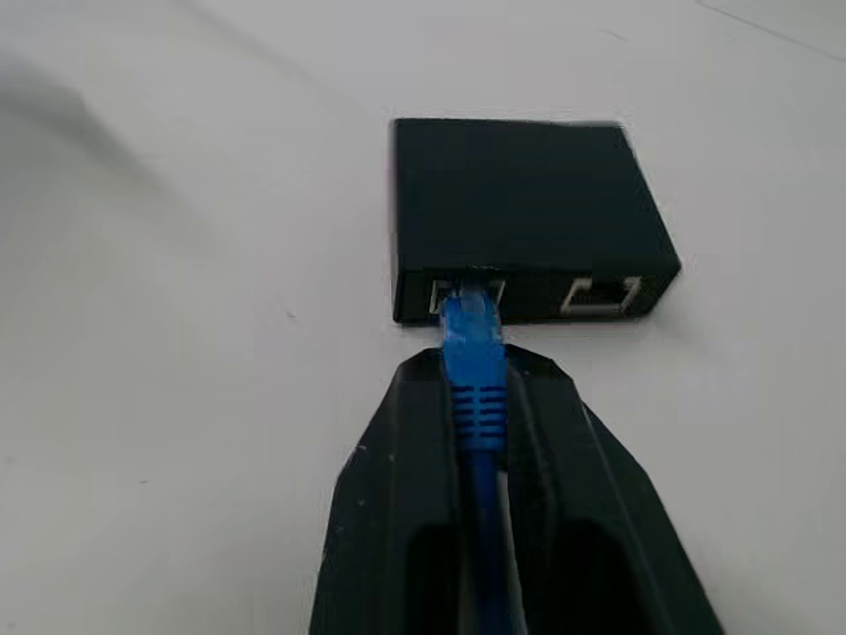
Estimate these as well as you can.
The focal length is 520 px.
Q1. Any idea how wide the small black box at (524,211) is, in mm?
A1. 57 mm

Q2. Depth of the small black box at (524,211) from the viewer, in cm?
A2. 10.9 cm

